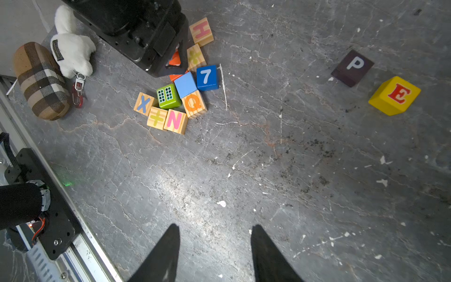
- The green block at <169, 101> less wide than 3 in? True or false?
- True
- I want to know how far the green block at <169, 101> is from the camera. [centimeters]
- 23.6 cm
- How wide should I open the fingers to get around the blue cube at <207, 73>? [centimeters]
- 3.1 cm
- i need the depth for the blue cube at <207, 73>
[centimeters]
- 23.1 cm
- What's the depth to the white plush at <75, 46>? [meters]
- 0.267 m
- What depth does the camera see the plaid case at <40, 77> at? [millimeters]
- 277 mm
